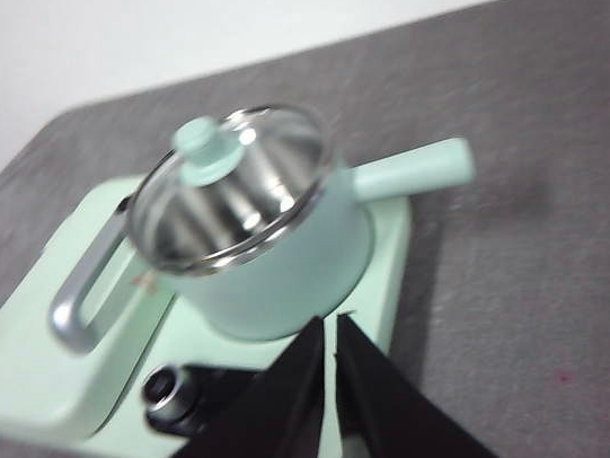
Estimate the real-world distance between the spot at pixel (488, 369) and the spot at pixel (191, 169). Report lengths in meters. 0.238 m
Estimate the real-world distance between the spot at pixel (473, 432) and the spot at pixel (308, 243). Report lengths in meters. 0.155 m
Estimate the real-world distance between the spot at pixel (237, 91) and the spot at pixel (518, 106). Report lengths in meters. 0.436 m
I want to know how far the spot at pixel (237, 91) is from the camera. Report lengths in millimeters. 782 mm
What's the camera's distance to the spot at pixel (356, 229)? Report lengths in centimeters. 35.3 cm
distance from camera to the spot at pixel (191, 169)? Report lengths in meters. 0.341 m
